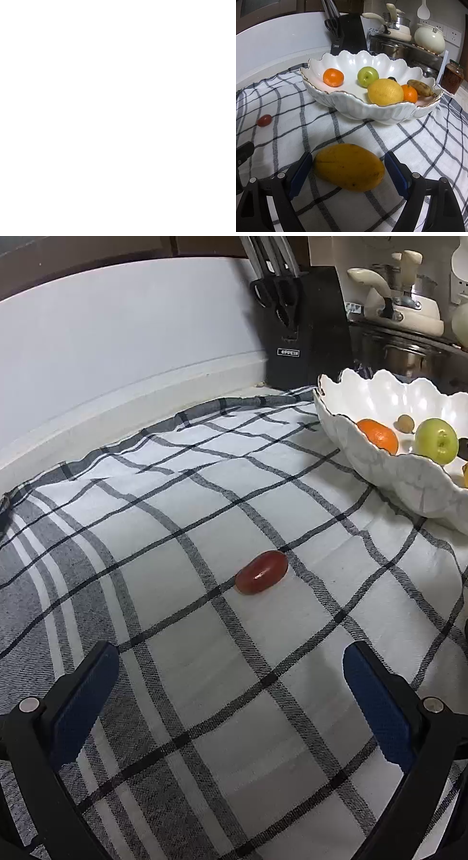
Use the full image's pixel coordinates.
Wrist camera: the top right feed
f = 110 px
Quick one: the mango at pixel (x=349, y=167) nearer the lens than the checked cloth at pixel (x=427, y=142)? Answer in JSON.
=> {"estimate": true}
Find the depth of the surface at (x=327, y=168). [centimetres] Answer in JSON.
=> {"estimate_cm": 9.5}
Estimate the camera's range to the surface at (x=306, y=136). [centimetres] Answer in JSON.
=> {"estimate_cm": 15.0}
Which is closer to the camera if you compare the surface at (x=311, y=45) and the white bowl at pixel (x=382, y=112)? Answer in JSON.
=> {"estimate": "white bowl at pixel (x=382, y=112)"}
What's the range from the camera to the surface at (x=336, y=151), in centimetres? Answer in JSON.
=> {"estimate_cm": 10.6}
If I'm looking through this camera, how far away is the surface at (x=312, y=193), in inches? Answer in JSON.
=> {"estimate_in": 3.7}
